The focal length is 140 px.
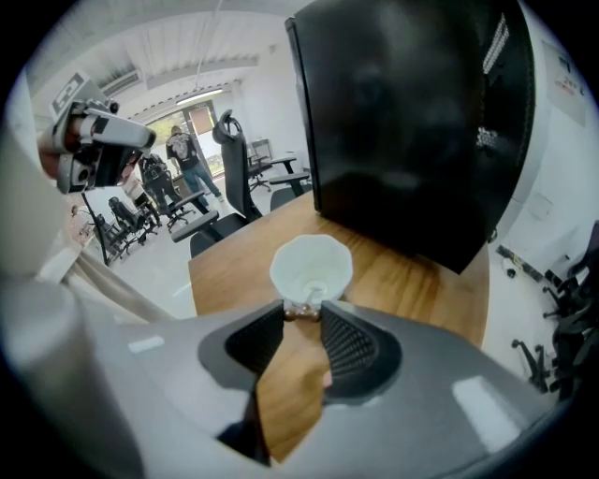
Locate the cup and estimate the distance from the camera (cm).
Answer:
[311, 267], 21.9 cm

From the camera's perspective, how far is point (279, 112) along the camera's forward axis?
237.5cm

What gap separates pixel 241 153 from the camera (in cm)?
59.1

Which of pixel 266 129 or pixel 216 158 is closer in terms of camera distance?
pixel 266 129

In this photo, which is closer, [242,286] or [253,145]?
[242,286]

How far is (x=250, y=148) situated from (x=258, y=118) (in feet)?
2.656

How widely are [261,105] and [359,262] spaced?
157.06 inches

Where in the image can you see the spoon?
[311, 292]

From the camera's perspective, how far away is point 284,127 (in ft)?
8.338

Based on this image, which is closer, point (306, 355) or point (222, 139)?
point (306, 355)

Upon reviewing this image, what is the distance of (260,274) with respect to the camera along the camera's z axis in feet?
0.907

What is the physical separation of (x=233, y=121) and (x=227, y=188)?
1.554ft

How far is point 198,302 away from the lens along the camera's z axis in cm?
23.8

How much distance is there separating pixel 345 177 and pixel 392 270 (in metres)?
0.202

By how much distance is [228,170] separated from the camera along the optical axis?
0.811 metres

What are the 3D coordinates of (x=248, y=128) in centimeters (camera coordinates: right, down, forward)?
(-154.9, -307.5, 341.2)

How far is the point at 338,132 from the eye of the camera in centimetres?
21.6

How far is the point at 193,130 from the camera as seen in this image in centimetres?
285.1

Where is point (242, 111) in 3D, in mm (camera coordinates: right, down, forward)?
(-1729, -3603, 3200)
